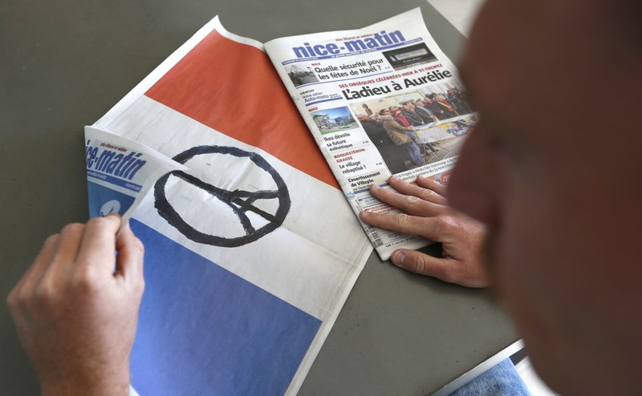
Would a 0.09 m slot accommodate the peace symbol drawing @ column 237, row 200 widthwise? Nope
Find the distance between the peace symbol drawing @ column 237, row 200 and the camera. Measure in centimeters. 79.1 cm
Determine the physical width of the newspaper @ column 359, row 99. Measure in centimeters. 26.1 cm
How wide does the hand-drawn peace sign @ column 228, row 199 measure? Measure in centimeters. 19.2 cm
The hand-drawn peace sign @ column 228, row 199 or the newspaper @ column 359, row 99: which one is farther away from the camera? The newspaper
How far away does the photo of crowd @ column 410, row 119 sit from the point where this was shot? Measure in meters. 0.912 m
